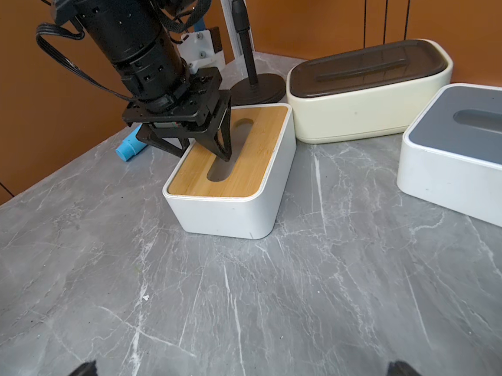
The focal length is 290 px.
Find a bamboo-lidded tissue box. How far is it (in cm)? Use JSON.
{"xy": [224, 197], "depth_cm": 31.4}
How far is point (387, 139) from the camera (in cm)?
40.0
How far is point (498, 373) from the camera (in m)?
0.206
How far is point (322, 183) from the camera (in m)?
0.375
